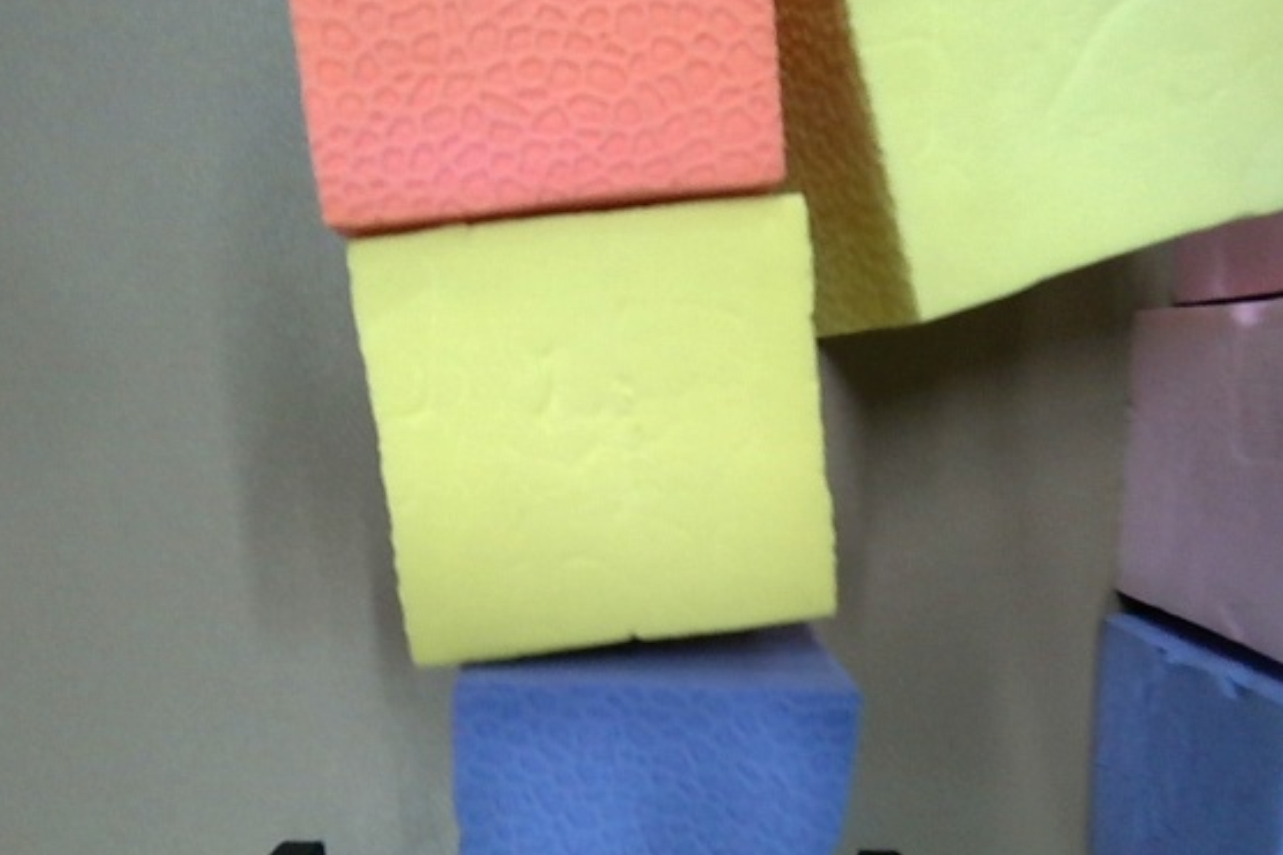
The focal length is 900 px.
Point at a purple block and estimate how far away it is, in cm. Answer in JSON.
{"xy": [655, 839], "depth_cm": 12.3}
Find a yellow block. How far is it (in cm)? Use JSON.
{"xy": [597, 424], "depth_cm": 12.1}
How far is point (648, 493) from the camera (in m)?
0.123
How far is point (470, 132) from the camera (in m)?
0.110
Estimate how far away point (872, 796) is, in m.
0.200
